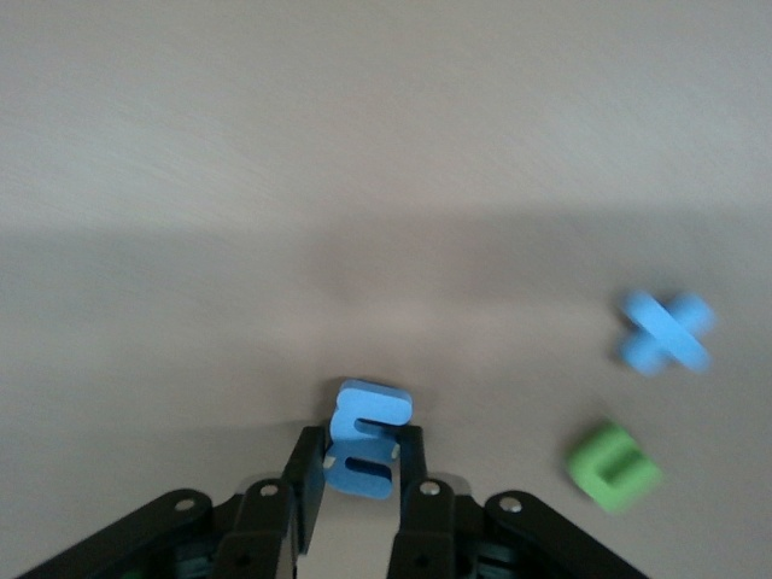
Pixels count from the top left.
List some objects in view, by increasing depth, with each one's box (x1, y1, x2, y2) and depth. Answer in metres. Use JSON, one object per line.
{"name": "blue letter X", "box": [620, 292, 714, 375], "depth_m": 0.151}
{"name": "green letter block", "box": [567, 425, 662, 511], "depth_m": 0.162}

